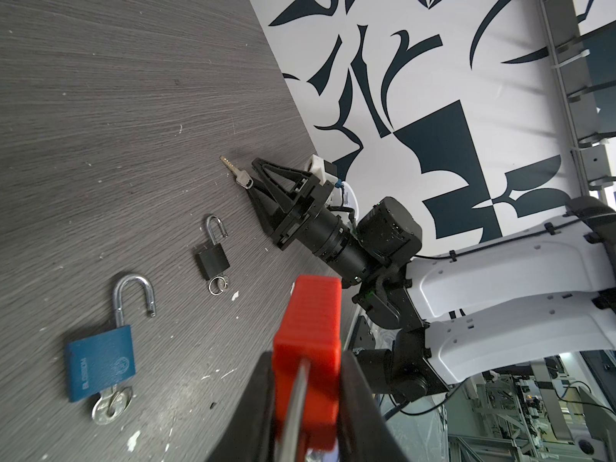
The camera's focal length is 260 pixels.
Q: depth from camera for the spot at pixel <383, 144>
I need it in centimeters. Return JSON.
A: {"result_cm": 58.9}
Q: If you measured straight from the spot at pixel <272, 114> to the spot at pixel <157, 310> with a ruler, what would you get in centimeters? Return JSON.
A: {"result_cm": 36.5}
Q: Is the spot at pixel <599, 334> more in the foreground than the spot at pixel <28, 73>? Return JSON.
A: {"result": false}
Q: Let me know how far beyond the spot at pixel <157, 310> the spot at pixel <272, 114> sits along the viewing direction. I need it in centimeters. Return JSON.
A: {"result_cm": 24.1}
